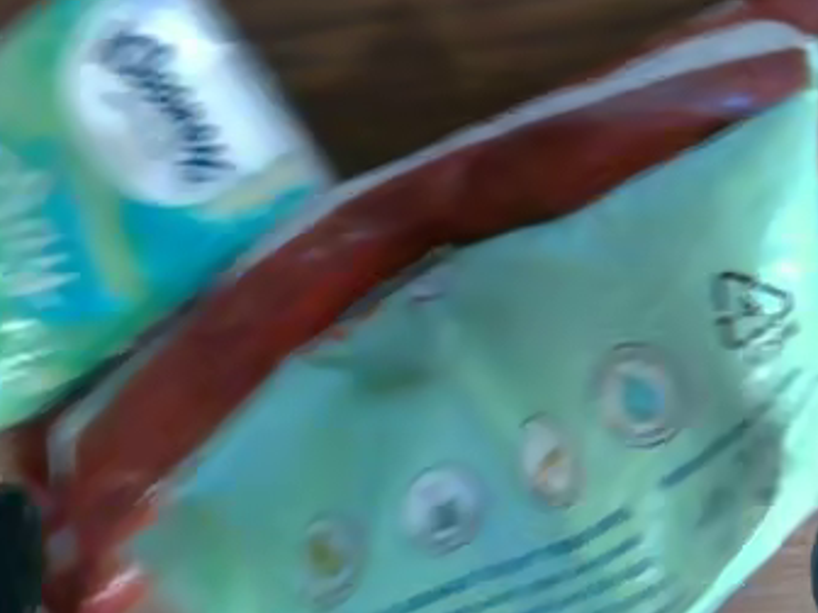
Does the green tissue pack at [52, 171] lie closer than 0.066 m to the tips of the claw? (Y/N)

N.

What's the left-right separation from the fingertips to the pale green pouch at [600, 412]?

Right: 2.2 cm.

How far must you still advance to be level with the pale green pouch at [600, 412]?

About 0.8 cm.

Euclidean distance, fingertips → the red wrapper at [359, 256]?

About 4.3 cm.

